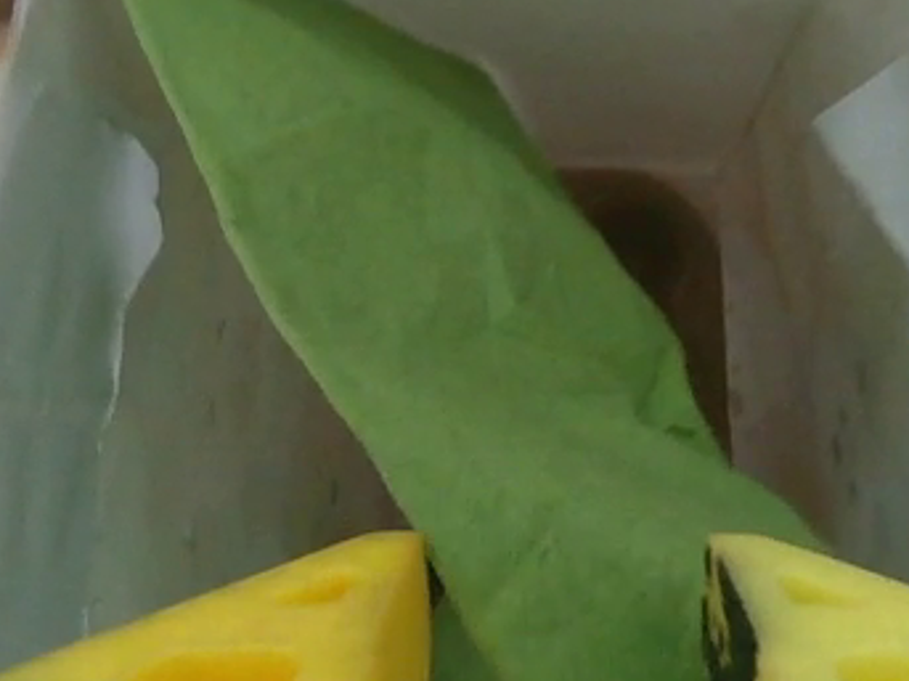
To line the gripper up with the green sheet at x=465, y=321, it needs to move twelve millimetres to the left.
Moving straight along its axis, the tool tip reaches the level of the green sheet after forty-three millimetres.
